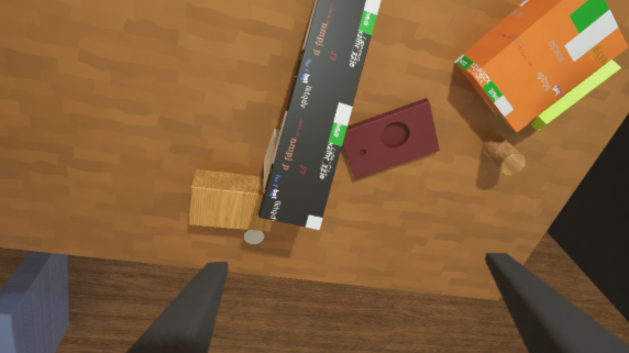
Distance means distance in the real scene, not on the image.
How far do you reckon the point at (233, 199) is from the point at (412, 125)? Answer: 0.195 m
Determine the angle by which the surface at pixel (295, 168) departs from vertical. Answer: 64°
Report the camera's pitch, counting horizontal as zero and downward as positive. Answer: 56°
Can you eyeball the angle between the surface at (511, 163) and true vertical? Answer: 89°
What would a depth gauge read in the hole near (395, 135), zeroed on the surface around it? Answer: 0.008 m
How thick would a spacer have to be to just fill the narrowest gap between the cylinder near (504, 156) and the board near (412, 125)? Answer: 0.053 m
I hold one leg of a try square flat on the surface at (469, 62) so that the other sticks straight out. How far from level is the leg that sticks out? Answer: 0°
